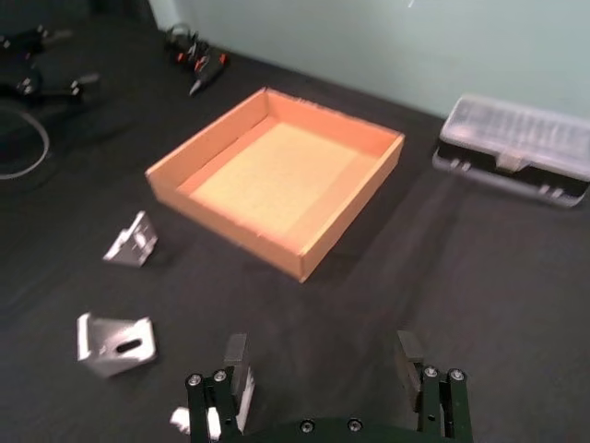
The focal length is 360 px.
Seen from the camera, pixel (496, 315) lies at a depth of 0.30 m.
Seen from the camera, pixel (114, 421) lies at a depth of 0.26 m.
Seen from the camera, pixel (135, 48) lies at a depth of 0.68 m.
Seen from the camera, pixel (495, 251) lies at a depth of 0.35 m.
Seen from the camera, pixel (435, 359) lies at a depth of 0.28 m.
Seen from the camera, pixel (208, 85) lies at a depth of 0.57 m.
